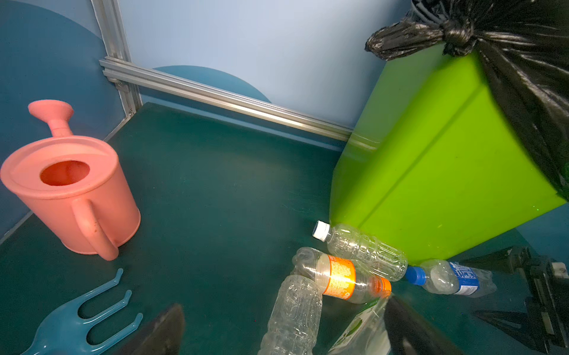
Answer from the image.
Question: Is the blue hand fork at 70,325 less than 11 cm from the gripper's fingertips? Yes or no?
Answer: No.

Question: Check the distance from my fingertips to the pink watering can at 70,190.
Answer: 24.5 cm from the fingertips.

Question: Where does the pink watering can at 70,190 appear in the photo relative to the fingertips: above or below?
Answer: The pink watering can at 70,190 appears above the fingertips in the photo.

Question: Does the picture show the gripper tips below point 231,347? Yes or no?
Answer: No.

